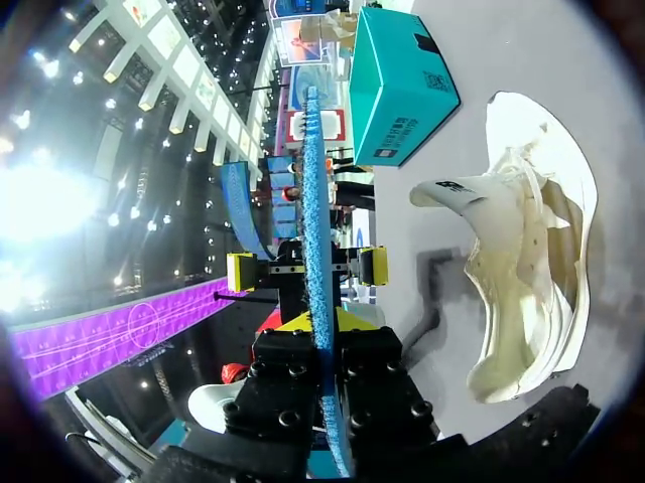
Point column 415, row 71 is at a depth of 0.25 m.
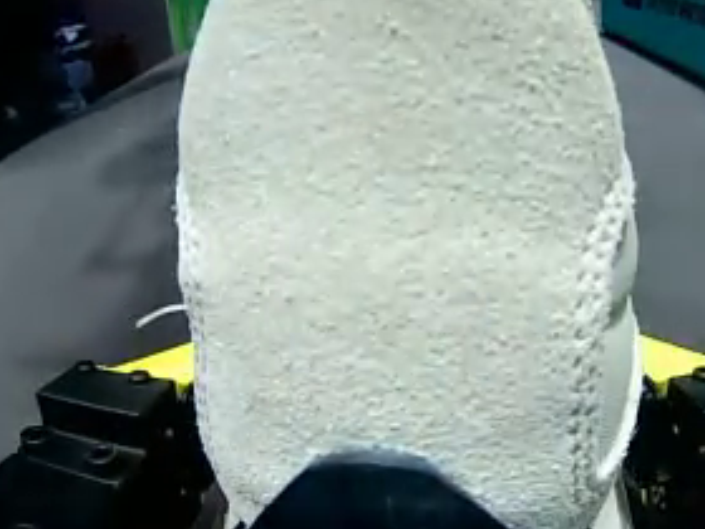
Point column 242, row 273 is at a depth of 0.06 m.
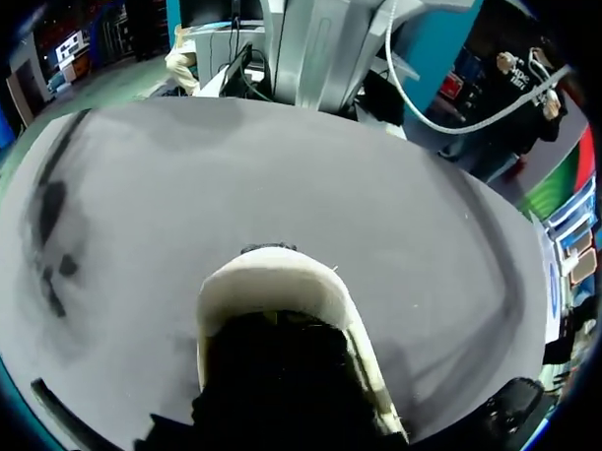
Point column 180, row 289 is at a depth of 0.14 m.
